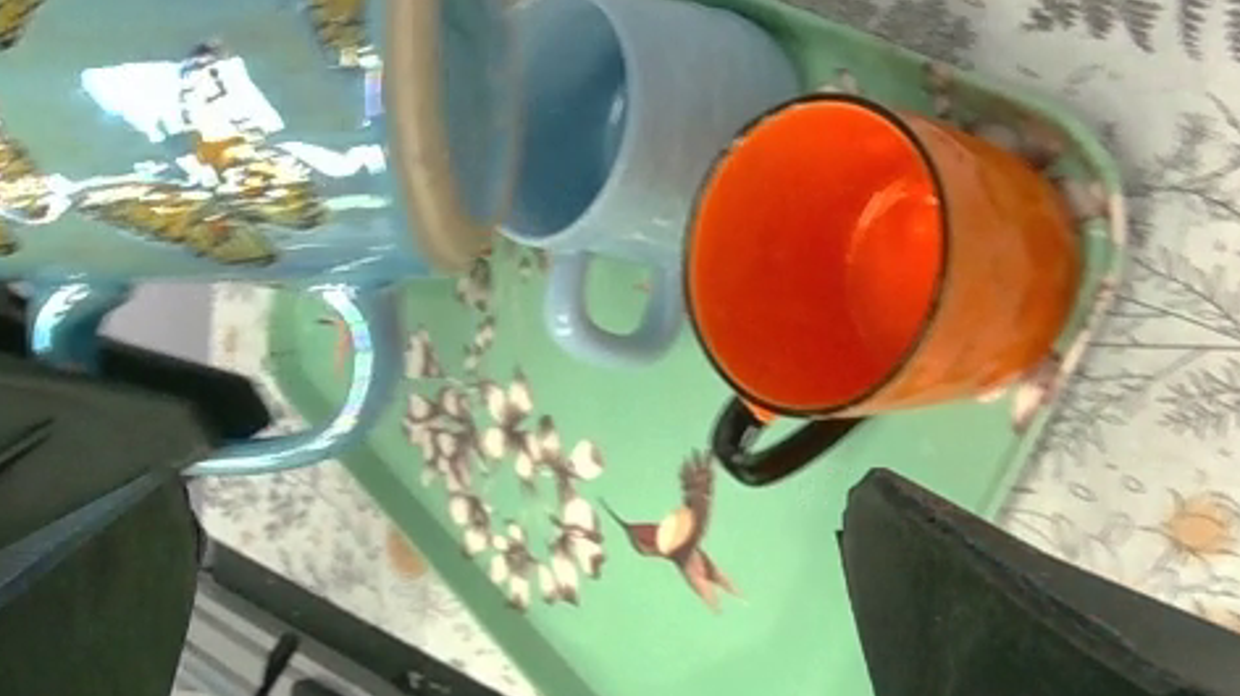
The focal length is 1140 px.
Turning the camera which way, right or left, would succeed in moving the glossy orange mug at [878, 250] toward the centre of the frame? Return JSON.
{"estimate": "right"}
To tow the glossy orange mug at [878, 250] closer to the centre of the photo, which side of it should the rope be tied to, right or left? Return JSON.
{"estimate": "left"}
